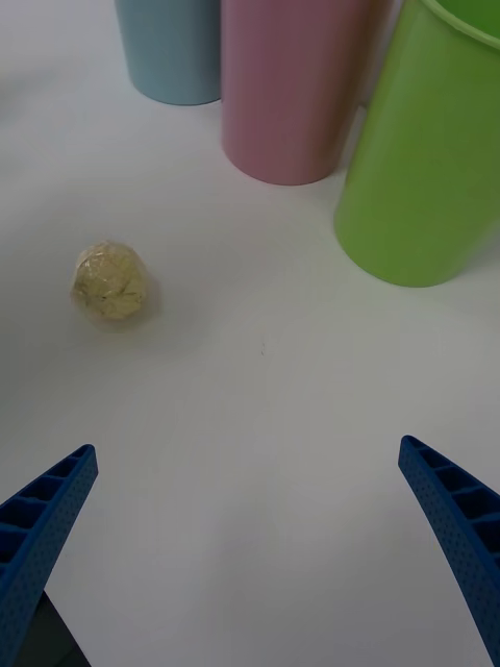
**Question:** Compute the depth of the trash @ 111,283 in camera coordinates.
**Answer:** 32.9 centimetres

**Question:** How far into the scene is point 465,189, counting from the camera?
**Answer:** 30.7 centimetres

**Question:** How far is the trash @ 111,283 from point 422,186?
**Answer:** 25.8 centimetres

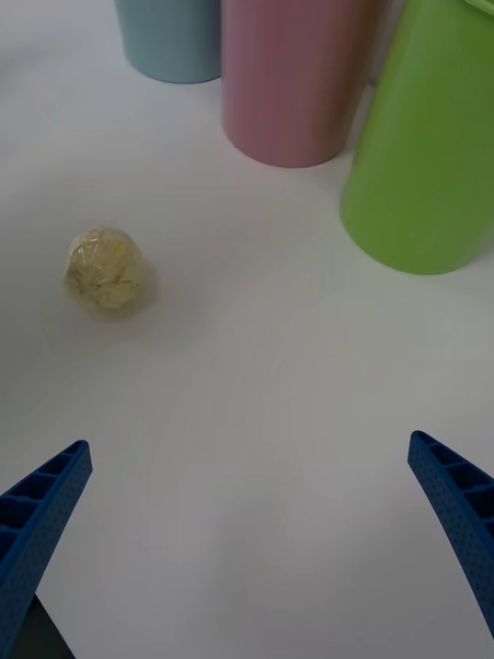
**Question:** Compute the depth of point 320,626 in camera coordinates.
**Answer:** 27.8 centimetres

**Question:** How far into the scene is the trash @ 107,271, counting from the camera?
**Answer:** 32.9 centimetres

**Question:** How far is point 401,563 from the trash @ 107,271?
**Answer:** 30.0 centimetres

